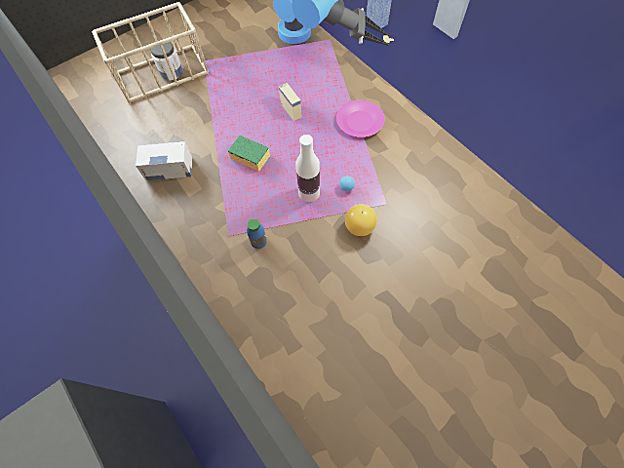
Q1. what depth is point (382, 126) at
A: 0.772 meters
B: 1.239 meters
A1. B

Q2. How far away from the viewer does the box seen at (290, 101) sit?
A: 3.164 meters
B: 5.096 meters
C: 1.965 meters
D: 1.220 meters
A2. D

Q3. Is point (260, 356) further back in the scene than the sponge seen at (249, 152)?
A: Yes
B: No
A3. B

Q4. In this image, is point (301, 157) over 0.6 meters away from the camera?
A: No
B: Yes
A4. B

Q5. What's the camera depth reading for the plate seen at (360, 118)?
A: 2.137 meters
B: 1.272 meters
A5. B

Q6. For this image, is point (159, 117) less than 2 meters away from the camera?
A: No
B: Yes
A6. B

